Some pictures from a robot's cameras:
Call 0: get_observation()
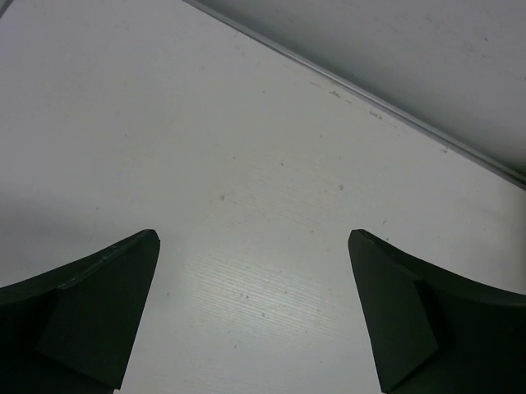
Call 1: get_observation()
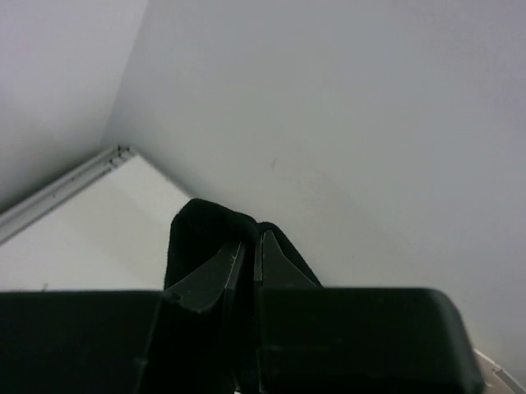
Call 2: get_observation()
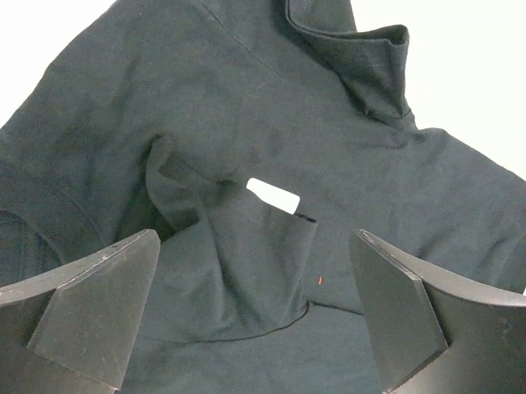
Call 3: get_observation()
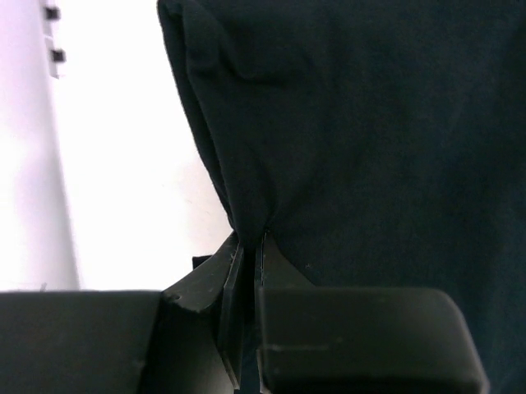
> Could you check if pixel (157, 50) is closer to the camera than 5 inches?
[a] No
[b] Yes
[a]
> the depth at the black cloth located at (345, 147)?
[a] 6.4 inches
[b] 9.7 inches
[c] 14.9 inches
[a]
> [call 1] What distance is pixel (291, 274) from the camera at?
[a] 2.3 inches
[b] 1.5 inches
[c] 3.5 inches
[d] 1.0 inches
[c]
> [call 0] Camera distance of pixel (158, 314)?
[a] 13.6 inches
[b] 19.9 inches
[a]
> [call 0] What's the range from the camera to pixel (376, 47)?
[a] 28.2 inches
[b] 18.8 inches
[b]
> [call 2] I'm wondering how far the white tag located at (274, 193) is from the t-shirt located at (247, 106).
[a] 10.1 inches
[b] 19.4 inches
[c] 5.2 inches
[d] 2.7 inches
[d]
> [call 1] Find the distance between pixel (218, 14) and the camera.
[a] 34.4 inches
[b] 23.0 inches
[b]
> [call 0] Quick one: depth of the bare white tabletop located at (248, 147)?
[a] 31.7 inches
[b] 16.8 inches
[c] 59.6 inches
[b]
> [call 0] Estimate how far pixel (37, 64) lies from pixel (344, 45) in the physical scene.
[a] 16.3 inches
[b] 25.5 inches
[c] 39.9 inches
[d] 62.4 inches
[a]
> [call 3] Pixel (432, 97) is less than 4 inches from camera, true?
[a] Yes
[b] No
[b]
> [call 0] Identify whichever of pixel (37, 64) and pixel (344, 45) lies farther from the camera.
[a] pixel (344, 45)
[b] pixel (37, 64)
[a]
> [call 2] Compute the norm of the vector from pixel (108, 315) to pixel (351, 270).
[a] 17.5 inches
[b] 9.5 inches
[b]
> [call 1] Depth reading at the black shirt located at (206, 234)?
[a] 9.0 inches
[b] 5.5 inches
[b]
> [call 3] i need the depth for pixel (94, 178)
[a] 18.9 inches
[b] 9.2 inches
[b]
